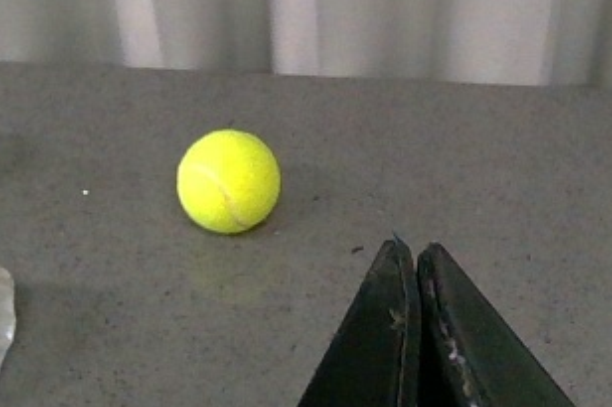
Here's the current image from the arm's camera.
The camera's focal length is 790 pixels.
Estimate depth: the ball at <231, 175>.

0.502 m

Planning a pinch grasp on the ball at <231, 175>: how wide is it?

0.066 m

